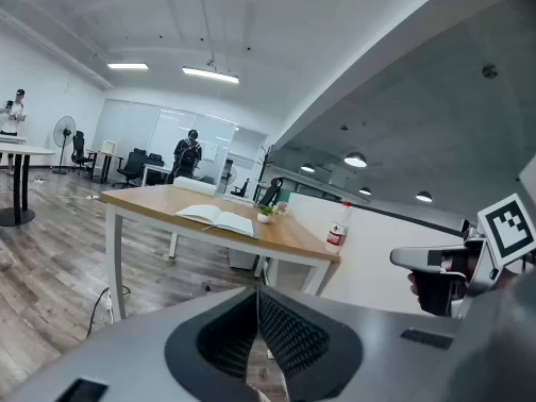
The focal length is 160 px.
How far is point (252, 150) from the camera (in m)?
4.439
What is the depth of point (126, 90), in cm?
316.4
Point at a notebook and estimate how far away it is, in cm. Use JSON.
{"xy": [230, 224], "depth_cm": 56.7}
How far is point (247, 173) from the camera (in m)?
4.664
